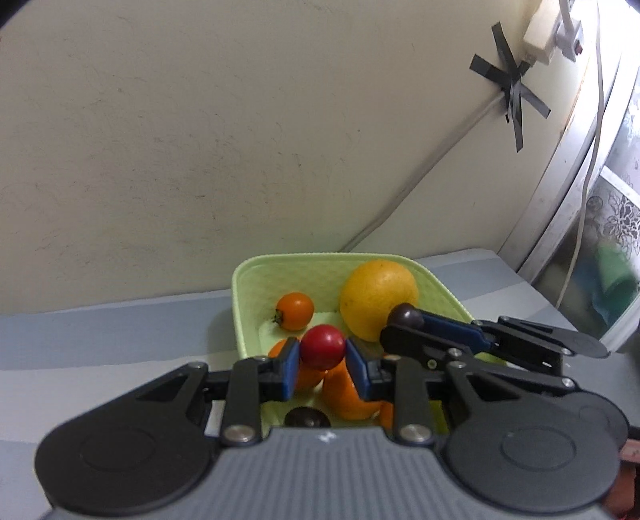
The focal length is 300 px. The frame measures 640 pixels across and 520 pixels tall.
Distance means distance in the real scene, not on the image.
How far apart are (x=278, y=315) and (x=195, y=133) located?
0.140 metres

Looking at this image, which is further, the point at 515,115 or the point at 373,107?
the point at 515,115

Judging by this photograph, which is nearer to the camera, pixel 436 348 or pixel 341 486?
pixel 341 486

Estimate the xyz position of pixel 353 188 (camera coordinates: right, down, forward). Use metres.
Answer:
(0.025, -0.075, 0.254)

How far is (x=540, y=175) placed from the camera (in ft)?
1.367

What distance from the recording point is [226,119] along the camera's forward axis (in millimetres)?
164

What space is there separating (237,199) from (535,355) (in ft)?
0.743

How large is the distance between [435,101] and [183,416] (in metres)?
0.284

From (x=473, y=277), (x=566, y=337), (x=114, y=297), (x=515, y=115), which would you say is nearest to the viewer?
(x=566, y=337)

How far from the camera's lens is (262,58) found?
146mm

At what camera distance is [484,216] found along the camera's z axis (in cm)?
40.3

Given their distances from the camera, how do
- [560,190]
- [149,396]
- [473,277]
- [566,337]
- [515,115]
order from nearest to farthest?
[149,396] → [566,337] → [515,115] → [473,277] → [560,190]

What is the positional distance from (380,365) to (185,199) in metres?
0.166

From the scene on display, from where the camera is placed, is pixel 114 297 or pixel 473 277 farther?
pixel 473 277

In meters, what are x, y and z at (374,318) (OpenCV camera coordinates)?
(0.035, 0.031, 0.207)

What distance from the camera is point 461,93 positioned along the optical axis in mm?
227

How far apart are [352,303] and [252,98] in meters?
0.156

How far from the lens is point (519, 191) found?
41.4 cm

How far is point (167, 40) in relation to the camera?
11.0cm

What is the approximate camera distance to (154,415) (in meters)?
0.061

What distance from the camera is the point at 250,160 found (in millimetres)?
193

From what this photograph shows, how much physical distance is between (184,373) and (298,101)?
17.7cm

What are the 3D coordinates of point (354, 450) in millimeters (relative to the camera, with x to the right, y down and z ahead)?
(6, 38, 55)
